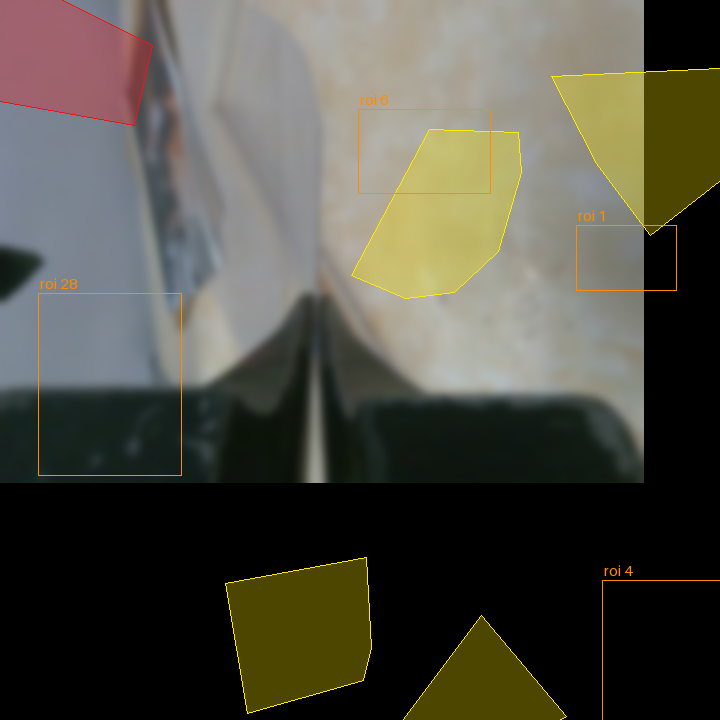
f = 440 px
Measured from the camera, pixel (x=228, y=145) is 40.9 centimetres away.
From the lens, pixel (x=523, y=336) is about 17.2 centimetres away.
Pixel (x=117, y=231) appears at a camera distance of 84.2 centimetres.
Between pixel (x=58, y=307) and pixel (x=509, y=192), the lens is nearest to pixel (x=509, y=192).
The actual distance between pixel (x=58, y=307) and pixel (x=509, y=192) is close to 85.8 centimetres.
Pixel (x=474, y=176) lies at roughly 18.3 centimetres from the camera.
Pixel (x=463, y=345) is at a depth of 19.9 centimetres.
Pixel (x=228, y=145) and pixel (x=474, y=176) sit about 28.0 centimetres from each other.
